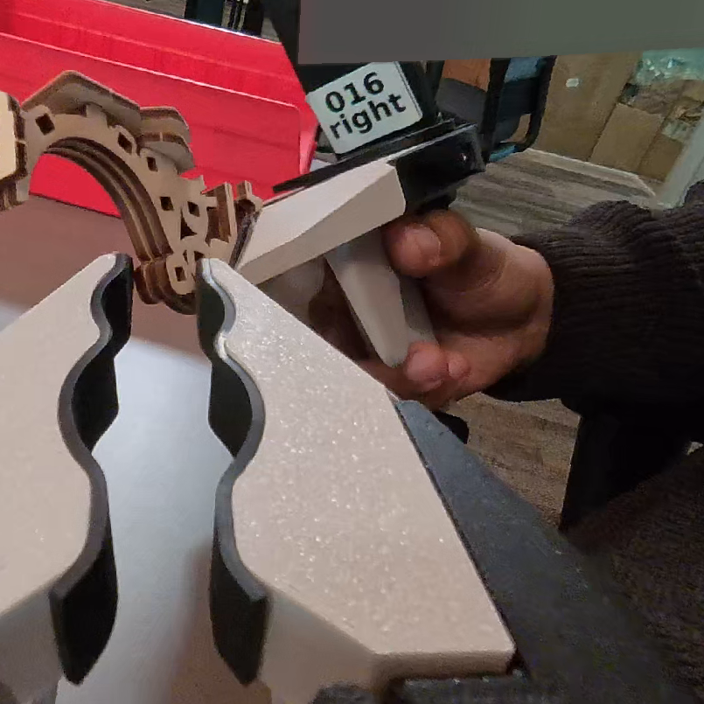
Euclidean distance point x=148, y=44 to point x=650, y=661 (cm)	60.8
point x=650, y=661 range from camera (cm)	7.4
point x=148, y=44 depth value (cm)	56.7
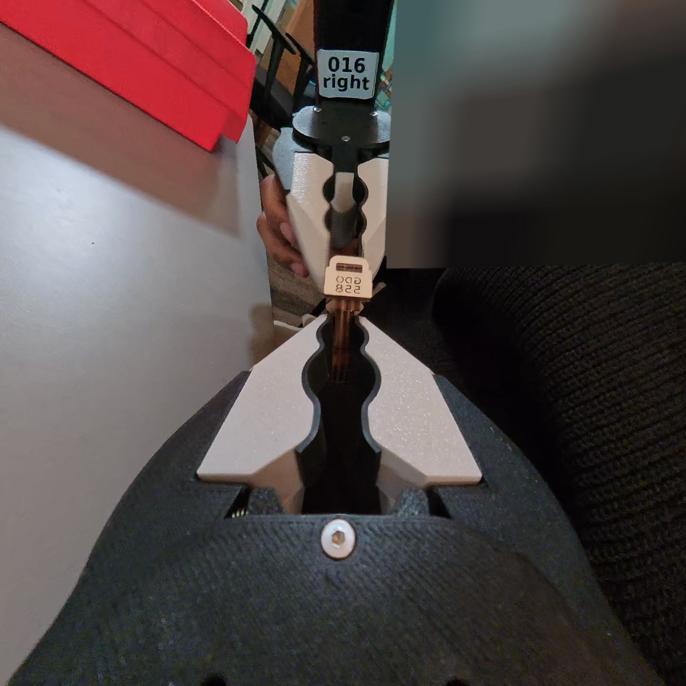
Euclidean distance point x=181, y=167 to the grey table seen at x=112, y=297 (cm)	18.3
point x=245, y=132 range from camera (cm)	43.1
the grey table seen at x=112, y=297 depth value (cm)	15.5
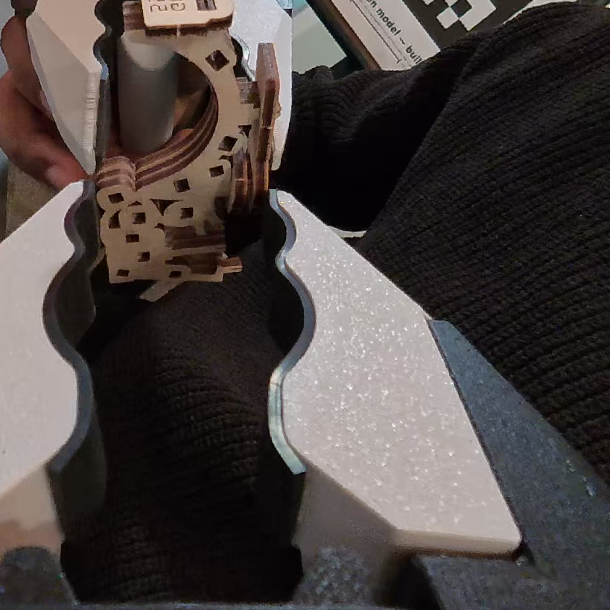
Euclidean distance point x=602, y=504 to point x=109, y=348 (cm)	21.4
point x=602, y=504 range from camera (cm)	7.6
point x=477, y=185 depth value (cm)	29.8
